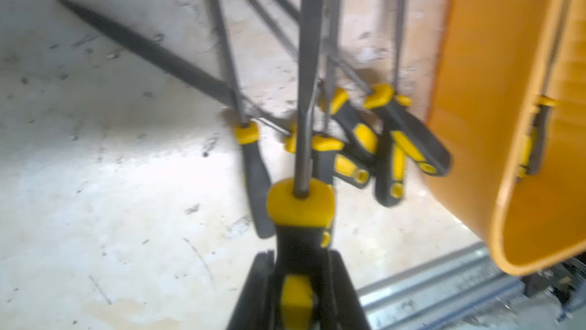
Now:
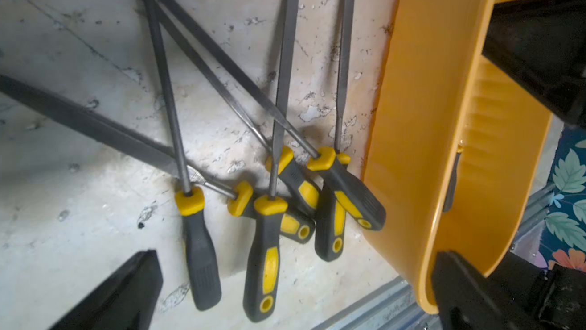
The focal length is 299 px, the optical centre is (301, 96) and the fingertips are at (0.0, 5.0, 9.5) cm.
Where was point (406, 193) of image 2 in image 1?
[478, 140]
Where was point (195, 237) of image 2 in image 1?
[252, 166]
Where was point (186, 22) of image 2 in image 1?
out of view
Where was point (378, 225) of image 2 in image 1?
[443, 170]
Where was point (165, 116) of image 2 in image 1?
[222, 52]
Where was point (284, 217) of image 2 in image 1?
[338, 157]
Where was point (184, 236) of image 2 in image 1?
[244, 169]
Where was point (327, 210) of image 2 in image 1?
[385, 153]
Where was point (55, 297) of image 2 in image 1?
[140, 209]
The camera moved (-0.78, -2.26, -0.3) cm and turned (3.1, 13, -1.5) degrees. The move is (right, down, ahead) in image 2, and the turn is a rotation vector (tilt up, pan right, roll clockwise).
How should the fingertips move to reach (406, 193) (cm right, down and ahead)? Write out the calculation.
In image 1: (478, 140)
Lens distortion: small, but non-square pixels can throw off triangulation
Estimated depth ≈ 18.5 cm
Right of the camera ≈ 6.5 cm
Down from the camera ≈ 5.6 cm
From the fingertips = (right, down, depth) - fingertips = (6.5, 5.6, 18.5) - (0.0, 5.0, 9.5) = (6.5, 0.6, 9.0) cm
Is that point where the fingertips would close? no
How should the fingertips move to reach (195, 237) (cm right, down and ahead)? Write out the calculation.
In image 1: (252, 166)
Lens distortion: small, but non-square pixels can throw off triangulation
Estimated depth ≈ 14.1 cm
Right of the camera ≈ -5.0 cm
Down from the camera ≈ 6.2 cm
From the fingertips = (right, down, depth) - fingertips = (-5.0, 6.2, 14.1) - (0.0, 5.0, 9.5) = (-5.0, 1.2, 4.6) cm
Is that point where the fingertips would close? no
